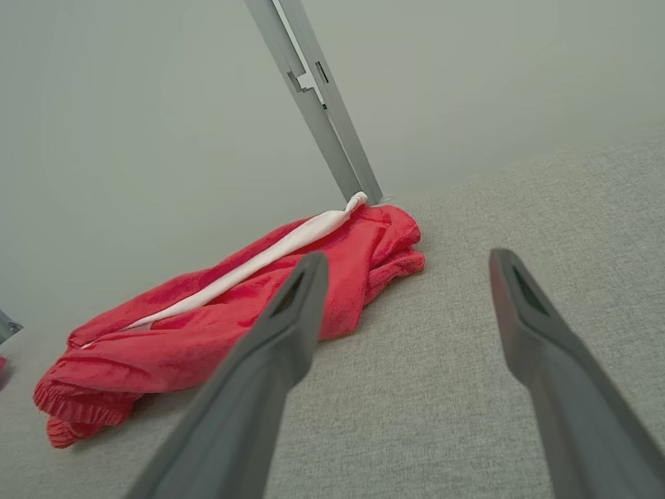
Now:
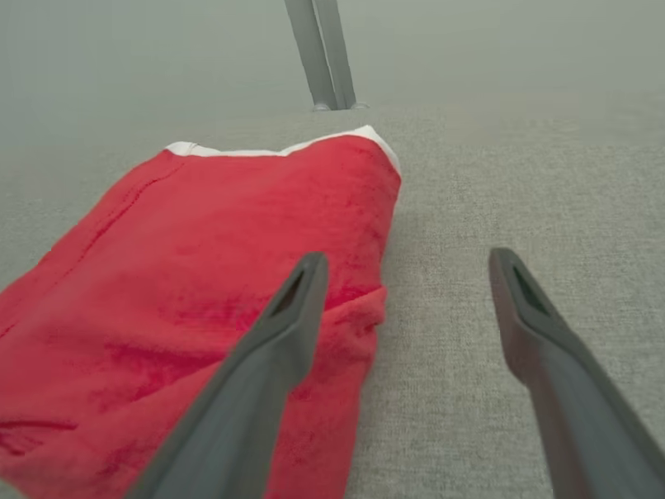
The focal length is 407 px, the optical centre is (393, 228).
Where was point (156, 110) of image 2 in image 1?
[219, 238]
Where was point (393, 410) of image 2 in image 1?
[441, 420]
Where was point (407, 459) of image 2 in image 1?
[457, 452]
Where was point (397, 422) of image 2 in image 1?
[445, 428]
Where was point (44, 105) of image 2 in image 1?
[128, 253]
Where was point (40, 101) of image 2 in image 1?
[125, 251]
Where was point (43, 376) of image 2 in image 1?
hidden
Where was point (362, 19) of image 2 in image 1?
[374, 129]
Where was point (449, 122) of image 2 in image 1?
[455, 197]
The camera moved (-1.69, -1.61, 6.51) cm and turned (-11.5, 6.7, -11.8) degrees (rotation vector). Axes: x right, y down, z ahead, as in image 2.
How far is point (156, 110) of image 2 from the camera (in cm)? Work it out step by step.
In image 1: (219, 238)
Lens distortion: small
With the camera's turn undone = (219, 238) rotated by (11.5, -6.7, 11.8) degrees = (165, 110)
Parallax in x = 165 - 156 = 9 px, too small to triangulate
Estimated depth ~ 73.3 cm
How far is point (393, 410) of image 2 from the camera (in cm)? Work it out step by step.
In image 1: (441, 420)
Lens distortion: small
With the camera's turn undone = (441, 420) rotated by (11.5, -6.7, 11.8) degrees = (362, 328)
Parallax in y = 328 - 410 = -82 px
Pixels from centre = 328 - 228 = 100 px
Depth = (focal length * move down - pixels from centre * move ahead) / parallax = (407 * (-1.61) - 100 * 6.51) / (-82) = (-655.27 - 651) / (-82) = -1306.27 / (-82) = 15.9 cm
